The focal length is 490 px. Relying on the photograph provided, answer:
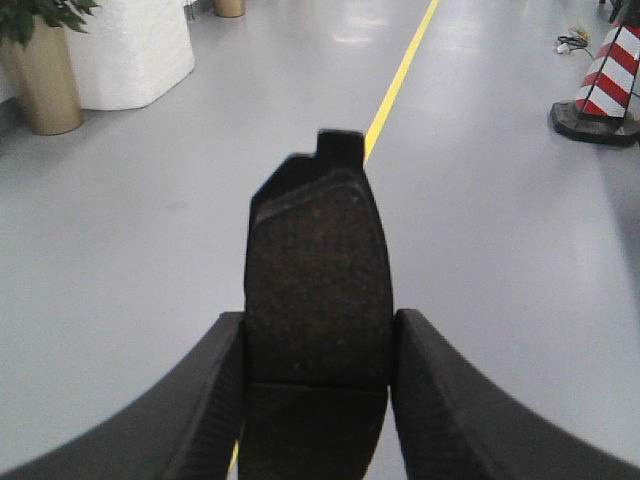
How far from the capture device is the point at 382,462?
3.716 ft

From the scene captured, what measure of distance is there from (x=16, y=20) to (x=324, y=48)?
1924mm

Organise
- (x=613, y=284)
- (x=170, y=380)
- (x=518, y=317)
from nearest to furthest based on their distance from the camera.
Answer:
(x=170, y=380) < (x=518, y=317) < (x=613, y=284)

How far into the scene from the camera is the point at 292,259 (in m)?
0.120

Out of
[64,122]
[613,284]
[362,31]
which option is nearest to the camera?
[613,284]

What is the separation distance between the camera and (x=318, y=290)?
119 millimetres

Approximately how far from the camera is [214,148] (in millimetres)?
2252

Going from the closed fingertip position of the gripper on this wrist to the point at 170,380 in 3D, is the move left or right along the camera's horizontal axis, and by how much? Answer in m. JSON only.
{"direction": "left", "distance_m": 0.025}

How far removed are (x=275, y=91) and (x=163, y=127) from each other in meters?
0.680

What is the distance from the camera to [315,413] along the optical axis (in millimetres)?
124

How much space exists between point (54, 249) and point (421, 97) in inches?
78.72

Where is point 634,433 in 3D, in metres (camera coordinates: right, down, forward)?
(0.765, 0.512, 1.206)

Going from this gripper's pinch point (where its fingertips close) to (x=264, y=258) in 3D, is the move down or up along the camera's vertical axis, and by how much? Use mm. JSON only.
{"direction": "up", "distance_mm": 22}

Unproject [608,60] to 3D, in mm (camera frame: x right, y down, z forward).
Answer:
(1315, -745, 2268)

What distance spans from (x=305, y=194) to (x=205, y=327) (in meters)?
1.381

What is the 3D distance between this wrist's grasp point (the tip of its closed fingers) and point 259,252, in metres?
0.027

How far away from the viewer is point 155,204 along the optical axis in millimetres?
1903

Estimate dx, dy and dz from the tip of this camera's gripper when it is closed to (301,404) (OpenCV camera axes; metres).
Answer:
(-0.005, 0.015, 0.002)

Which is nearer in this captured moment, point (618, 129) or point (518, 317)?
point (518, 317)

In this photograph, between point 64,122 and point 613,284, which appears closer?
point 613,284

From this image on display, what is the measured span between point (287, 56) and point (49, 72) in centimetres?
147.8

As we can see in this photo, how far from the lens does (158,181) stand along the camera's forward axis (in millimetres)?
2035

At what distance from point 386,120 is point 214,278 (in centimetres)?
135.0

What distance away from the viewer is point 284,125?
243.7cm

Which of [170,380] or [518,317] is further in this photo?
[518,317]

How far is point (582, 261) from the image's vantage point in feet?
5.578

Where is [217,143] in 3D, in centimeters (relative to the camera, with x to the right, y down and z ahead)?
(-47.2, -37.1, 228.6)
